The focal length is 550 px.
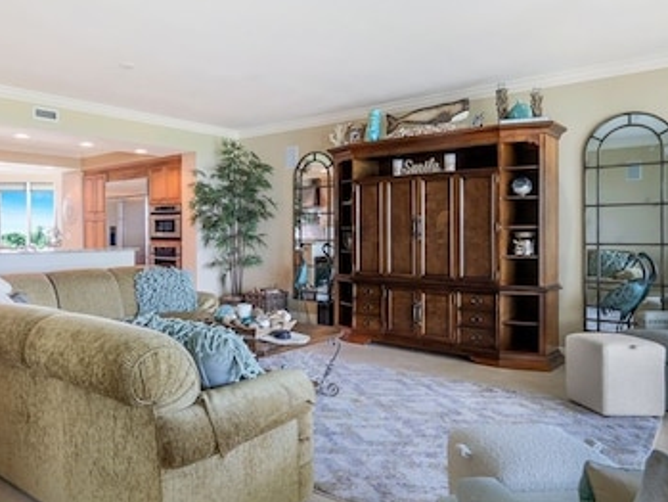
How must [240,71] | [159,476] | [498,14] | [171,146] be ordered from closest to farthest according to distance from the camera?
[159,476] → [498,14] → [240,71] → [171,146]

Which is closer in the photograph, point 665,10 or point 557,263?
point 665,10

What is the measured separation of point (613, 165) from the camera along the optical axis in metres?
5.30

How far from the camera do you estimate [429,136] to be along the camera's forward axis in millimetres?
5514

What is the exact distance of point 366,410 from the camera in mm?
3792

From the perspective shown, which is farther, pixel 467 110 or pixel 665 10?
pixel 467 110

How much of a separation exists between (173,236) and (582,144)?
5062 millimetres

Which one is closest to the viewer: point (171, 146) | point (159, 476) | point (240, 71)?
point (159, 476)

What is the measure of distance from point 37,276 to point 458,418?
3535 millimetres

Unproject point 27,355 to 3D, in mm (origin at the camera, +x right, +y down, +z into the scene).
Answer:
(-1245, 424, 2082)

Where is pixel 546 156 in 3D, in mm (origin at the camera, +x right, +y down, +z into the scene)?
(1836, -848, 5174)

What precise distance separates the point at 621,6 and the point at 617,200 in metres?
1.96

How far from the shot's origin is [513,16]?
3.86 m

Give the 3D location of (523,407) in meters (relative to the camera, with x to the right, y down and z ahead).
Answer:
(1.27, 1.07, 4.04)

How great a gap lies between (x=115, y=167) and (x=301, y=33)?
5256mm

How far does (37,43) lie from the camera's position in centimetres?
384

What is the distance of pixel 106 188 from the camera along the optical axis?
8344mm

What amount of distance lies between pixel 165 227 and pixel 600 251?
530cm

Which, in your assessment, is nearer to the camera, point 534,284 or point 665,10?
point 665,10

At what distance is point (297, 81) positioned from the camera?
5228 mm

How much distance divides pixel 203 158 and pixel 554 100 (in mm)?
4233

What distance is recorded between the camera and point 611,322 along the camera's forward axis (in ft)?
17.6

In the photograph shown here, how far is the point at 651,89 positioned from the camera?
16.7 ft
